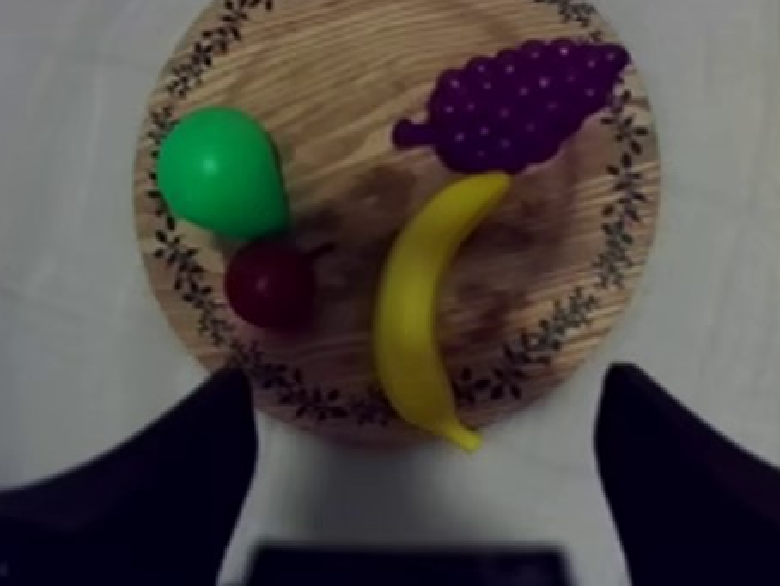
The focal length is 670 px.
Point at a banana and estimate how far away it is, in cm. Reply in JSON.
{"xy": [406, 351], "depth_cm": 32.6}
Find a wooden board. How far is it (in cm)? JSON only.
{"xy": [318, 48], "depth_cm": 37.8}
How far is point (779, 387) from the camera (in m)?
0.364
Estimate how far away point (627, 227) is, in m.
0.360
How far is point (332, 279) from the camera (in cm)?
36.8
